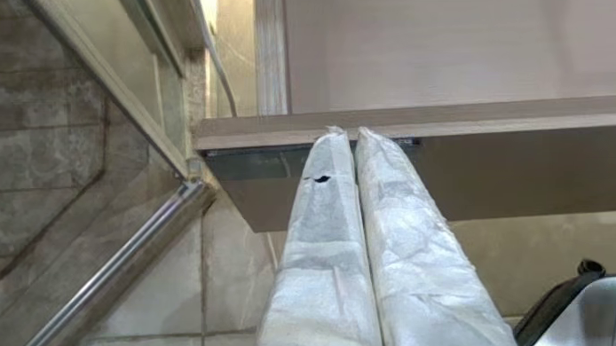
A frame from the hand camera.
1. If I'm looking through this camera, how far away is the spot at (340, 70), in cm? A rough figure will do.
About 33cm from the camera.
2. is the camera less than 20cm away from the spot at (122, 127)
No.
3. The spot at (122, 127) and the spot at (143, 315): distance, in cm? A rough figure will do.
Approximately 17cm.
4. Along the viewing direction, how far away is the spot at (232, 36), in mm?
The spot at (232, 36) sits about 583mm away.
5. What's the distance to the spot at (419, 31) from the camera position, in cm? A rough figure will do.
I'd say 34cm.
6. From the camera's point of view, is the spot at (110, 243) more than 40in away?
No.
